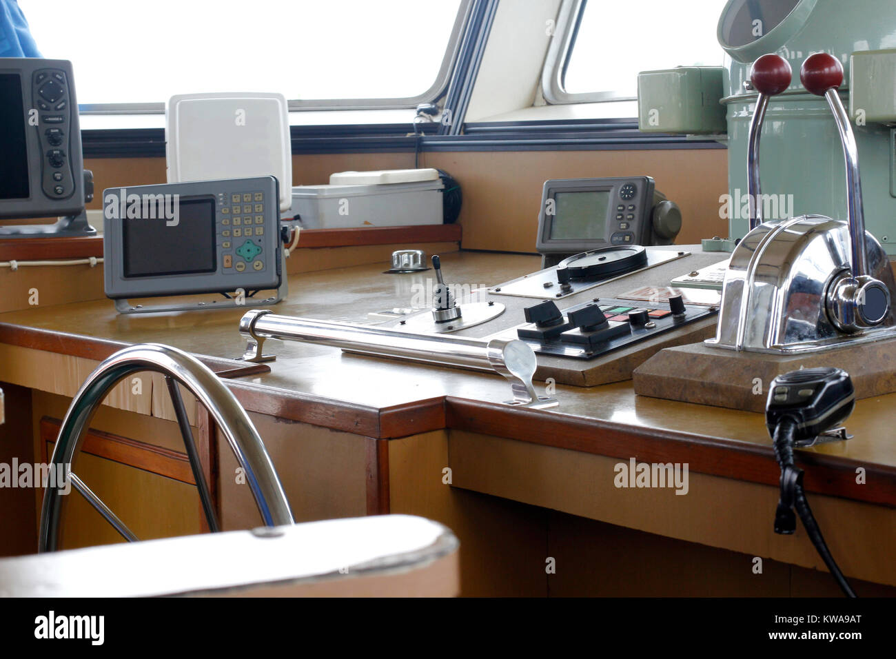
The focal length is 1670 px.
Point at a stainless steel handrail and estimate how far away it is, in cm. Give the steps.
Position in the image: (400, 347)
Edge pixels: (239, 322), (535, 369)
Size in the image = sqrt((535 - 239)^2 + (369 - 322)^2) = 300 px
True size: about 34.3 cm
Depth = focal length * true size / size in the image = 1670 * 34.3 / 300 = 190.9 cm
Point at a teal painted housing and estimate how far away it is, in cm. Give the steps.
Position in the image: (681, 100)
Edge pixels: (638, 101), (720, 98)
Size in the image = sqrt((720 - 638)^2 + (101 - 98)^2) = 82 px
True size: about 10.9 cm
Depth = focal length * true size / size in the image = 1670 * 10.9 / 82 = 222.0 cm
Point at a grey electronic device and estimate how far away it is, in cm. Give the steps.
Position in the image: (193, 243)
Edge pixels: (103, 248), (278, 236)
Size in the image = sqrt((278 - 103)^2 + (248 - 236)^2) = 175 px
True size: about 25.0 cm
Depth = focal length * true size / size in the image = 1670 * 25.0 / 175 = 238.6 cm
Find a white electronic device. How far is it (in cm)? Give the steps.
Position in the image: (229, 138)
Edge pixels: (165, 129), (290, 147)
Size in the image = sqrt((290 - 165)^2 + (147 - 129)^2) = 126 px
True size: about 21.9 cm
Depth = focal length * true size / size in the image = 1670 * 21.9 / 126 = 290.3 cm
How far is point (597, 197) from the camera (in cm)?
261.4
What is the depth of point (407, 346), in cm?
191.0
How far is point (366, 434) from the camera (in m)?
1.755
